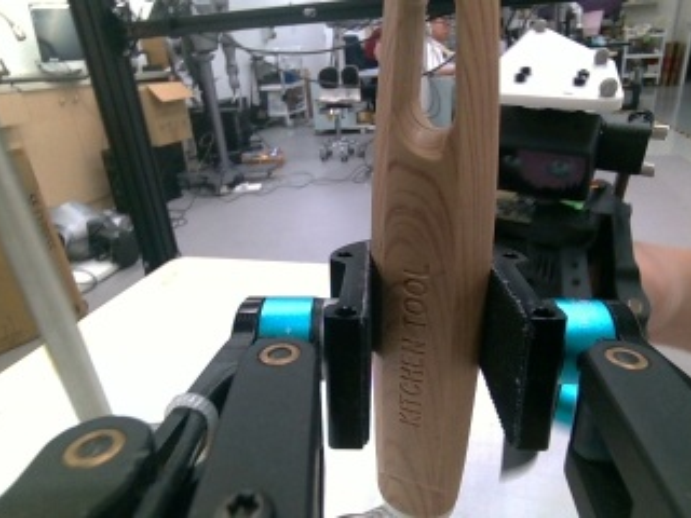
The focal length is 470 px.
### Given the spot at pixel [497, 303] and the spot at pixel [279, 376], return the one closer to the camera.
spot at pixel [279, 376]

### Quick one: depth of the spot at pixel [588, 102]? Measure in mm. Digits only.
154

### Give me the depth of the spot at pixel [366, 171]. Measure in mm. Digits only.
3617

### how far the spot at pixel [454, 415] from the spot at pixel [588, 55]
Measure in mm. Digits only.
153

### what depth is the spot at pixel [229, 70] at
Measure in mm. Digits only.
3812

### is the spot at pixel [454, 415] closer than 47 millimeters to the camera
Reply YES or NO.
NO

